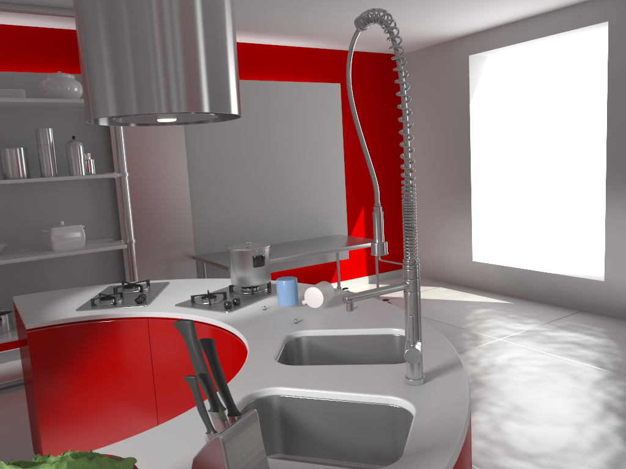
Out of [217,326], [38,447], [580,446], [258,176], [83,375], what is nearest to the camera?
[217,326]

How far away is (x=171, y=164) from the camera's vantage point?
4523 millimetres

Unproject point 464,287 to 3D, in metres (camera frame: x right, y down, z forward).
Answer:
(1.63, 0.57, 5.84)

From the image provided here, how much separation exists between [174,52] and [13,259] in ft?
7.26

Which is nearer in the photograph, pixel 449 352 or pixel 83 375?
pixel 449 352

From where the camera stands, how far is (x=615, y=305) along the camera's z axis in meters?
4.50

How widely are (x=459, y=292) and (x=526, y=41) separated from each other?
8.18 ft

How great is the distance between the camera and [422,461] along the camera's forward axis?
1.00m

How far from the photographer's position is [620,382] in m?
3.30

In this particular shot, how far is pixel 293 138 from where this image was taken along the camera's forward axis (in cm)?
522

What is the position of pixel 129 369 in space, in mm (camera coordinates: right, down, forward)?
(-749, 552, 2210)

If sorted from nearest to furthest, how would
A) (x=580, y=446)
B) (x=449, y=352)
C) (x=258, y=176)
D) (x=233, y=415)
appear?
(x=233, y=415) → (x=449, y=352) → (x=580, y=446) → (x=258, y=176)

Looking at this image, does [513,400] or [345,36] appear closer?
[513,400]

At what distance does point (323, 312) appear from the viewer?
2020mm

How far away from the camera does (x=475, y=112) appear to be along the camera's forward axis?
556 centimetres

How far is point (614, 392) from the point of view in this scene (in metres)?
3.16

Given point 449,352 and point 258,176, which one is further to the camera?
point 258,176

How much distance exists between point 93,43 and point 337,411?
1.62m

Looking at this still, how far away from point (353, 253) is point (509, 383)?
2938mm

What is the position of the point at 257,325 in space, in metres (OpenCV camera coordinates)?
(-0.20, 0.32, 1.91)

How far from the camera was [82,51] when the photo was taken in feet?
6.89

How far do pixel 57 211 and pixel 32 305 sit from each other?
1.95m

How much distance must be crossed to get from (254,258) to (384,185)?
4.18 m
